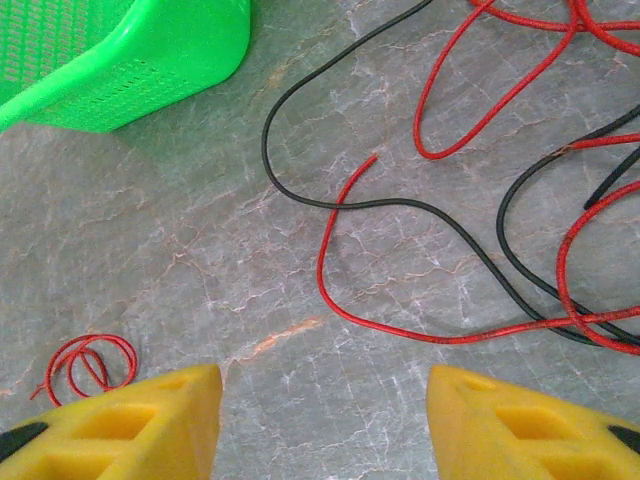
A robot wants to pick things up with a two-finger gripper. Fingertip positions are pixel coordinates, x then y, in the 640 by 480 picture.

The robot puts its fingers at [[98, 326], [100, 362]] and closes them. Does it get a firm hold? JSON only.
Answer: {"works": true}

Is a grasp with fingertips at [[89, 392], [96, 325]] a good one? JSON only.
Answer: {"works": true}

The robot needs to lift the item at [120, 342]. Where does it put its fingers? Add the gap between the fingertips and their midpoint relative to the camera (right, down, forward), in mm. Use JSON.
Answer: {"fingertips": [[95, 328], [98, 372]], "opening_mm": 36, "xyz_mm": [-186, 93, 317]}

